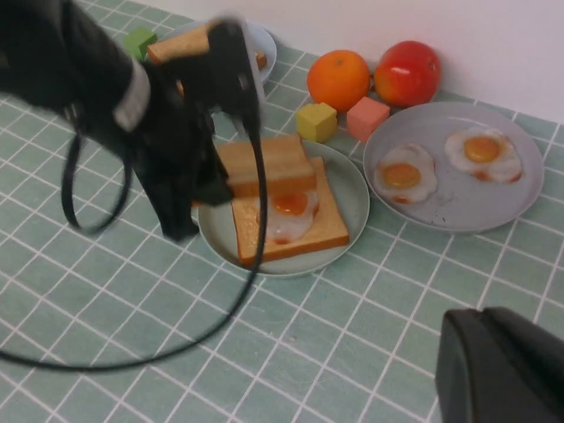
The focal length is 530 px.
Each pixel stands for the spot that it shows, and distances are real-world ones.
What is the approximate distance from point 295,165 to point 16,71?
11.29 inches

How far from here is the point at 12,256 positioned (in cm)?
61.1

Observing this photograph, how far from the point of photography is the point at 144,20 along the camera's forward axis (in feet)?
2.879

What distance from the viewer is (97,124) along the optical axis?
0.332 m

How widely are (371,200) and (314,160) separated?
7.8 cm

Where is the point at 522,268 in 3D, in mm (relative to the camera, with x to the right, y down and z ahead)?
(232, 56, 524)

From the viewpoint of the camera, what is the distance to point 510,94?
0.634 metres

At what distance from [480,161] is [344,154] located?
0.151 metres

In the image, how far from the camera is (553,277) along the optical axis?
0.515 meters

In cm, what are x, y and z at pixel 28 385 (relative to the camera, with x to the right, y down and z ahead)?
(-24.6, 16.9, 51.0)

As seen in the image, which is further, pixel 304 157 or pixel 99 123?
pixel 304 157

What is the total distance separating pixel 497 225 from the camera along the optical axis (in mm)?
539

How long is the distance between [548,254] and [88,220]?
0.502m

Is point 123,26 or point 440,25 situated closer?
point 440,25

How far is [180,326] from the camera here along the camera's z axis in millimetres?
529

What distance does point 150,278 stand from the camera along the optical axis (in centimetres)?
56.8

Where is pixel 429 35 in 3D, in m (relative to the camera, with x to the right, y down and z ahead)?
(0.171, -0.204, 0.630)

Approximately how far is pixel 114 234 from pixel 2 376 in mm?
185

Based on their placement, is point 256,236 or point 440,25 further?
point 440,25

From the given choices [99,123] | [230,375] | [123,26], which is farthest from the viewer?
[123,26]

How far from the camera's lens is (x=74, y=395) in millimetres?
499

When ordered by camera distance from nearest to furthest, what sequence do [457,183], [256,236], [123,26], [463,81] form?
[256,236] < [457,183] < [463,81] < [123,26]

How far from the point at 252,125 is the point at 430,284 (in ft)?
0.833
